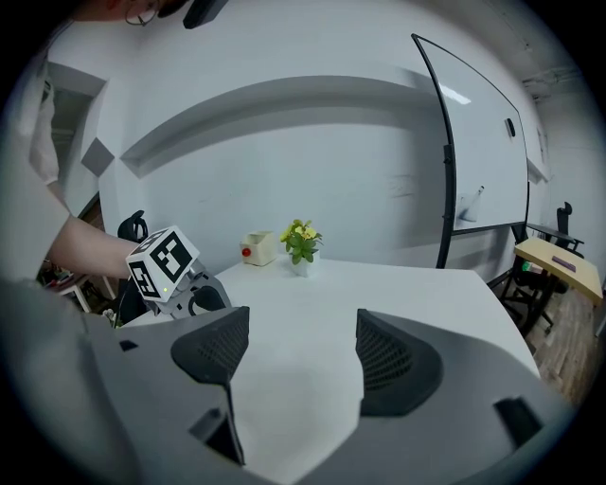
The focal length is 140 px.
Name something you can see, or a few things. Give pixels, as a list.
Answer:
- stand (473, 142)

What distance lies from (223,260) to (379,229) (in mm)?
892

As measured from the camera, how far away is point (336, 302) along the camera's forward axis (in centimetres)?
28.8

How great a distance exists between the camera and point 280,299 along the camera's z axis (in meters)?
0.317

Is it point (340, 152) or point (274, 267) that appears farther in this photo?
point (340, 152)

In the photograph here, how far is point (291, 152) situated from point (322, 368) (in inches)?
29.50

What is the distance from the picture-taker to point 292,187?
65.7 centimetres

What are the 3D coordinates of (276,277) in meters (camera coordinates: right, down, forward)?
(-0.088, 0.112, 0.420)

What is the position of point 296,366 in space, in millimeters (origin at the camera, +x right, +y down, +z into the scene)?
(-12, 181, 166)

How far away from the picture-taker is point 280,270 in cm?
45.9

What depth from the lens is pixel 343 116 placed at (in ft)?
1.819

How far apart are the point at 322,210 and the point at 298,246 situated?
15.18 inches

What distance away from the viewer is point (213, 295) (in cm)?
23.0

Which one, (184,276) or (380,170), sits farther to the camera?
(380,170)

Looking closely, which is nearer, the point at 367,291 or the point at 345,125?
the point at 367,291

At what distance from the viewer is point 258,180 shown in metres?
0.645

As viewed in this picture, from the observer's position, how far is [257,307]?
0.972ft

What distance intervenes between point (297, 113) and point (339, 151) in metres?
0.277
